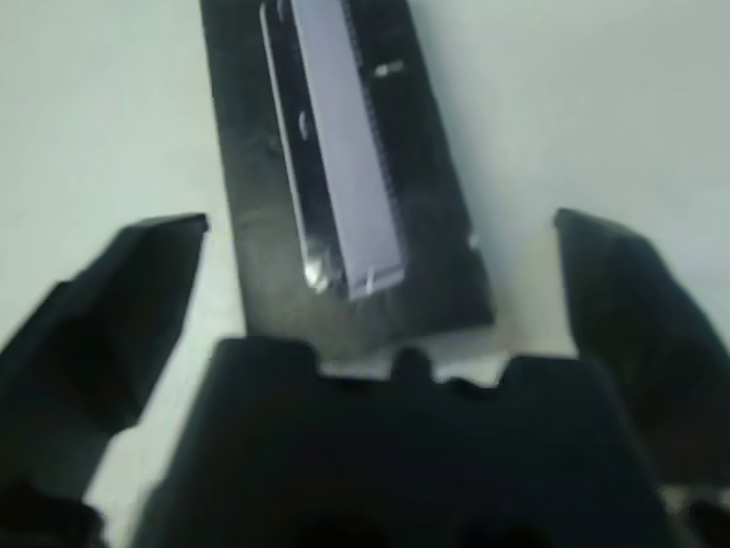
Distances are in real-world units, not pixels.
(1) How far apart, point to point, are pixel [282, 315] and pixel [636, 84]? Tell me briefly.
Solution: Estimated: 11.0 centimetres.
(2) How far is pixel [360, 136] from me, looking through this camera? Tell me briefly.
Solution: 10.4 centimetres, roughly.
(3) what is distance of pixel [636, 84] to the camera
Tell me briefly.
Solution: Close to 11.5 centimetres.
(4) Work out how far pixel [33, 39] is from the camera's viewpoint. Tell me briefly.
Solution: Close to 15.2 centimetres.
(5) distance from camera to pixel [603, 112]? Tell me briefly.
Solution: Approximately 11.5 centimetres.
